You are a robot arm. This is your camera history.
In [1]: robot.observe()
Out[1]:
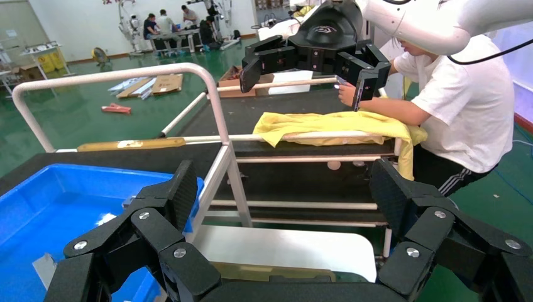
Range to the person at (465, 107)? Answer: The picture puts the person at (465, 107) at a depth of 93.5cm.
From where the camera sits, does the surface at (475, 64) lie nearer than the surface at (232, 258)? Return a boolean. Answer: False
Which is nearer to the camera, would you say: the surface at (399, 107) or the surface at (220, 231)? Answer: Out of the surface at (399, 107) and the surface at (220, 231), closest to the camera is the surface at (220, 231).
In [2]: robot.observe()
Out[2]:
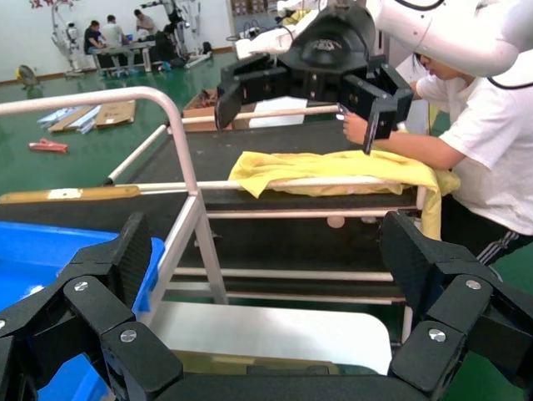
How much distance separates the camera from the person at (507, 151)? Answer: The distance between the lens and the person at (507, 151) is 98.0cm.
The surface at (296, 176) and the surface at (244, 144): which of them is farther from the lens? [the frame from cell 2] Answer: Comparing how far the surface at (296, 176) and the surface at (244, 144) are from the camera, the farther is the surface at (244, 144).
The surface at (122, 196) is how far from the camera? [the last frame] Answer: The camera sees the surface at (122, 196) at a depth of 80.6cm.
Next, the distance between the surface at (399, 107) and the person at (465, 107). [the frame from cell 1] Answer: The distance from the surface at (399, 107) to the person at (465, 107) is 21.0cm.
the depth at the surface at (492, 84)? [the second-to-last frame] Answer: The surface at (492, 84) has a depth from the camera of 87.3cm.
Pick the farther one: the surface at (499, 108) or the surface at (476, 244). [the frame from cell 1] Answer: Between the surface at (499, 108) and the surface at (476, 244), the greater distance from the camera belongs to the surface at (499, 108).
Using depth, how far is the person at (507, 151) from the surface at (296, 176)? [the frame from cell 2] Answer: The distance separating the person at (507, 151) and the surface at (296, 176) is roughly 56.7cm.
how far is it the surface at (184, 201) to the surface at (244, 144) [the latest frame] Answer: The direct distance between the surface at (184, 201) and the surface at (244, 144) works out to 83.1cm.
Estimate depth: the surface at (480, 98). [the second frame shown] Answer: The camera sees the surface at (480, 98) at a depth of 94.2cm.
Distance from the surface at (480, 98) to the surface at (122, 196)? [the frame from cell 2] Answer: The distance separating the surface at (122, 196) and the surface at (480, 98) is roughly 90.9cm.
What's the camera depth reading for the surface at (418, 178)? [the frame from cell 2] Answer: Seen from the camera, the surface at (418, 178) lies at a depth of 103.0cm.
